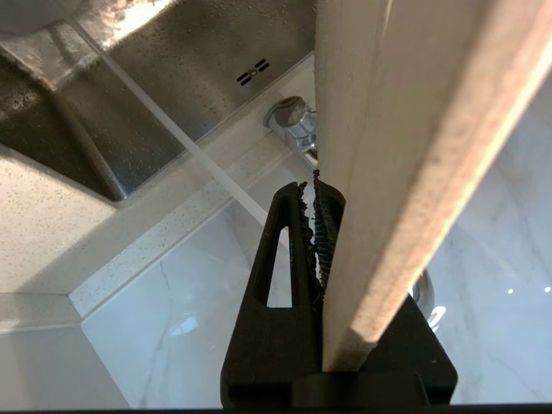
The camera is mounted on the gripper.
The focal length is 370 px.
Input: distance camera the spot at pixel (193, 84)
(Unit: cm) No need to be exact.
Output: Approximately 51 centimeters.
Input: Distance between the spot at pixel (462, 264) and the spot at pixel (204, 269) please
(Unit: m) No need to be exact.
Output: They're about 0.36 meters apart.
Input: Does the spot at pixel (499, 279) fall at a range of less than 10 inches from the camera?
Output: no
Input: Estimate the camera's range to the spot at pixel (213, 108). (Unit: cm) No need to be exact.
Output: 51 centimeters or so.
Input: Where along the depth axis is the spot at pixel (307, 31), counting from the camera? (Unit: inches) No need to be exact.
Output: Estimated at 20 inches.
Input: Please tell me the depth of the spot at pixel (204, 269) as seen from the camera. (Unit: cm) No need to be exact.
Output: Roughly 54 centimeters from the viewpoint.
